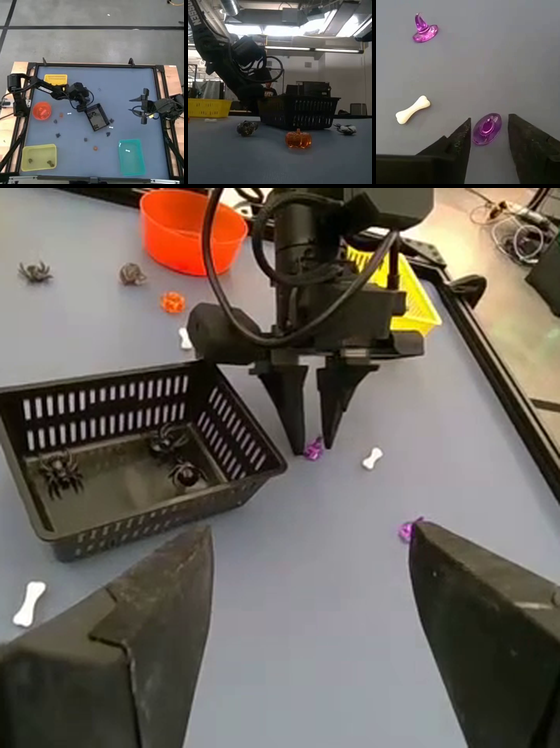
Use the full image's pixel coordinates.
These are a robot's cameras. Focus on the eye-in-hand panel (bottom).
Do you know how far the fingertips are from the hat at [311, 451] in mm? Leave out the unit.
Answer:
312
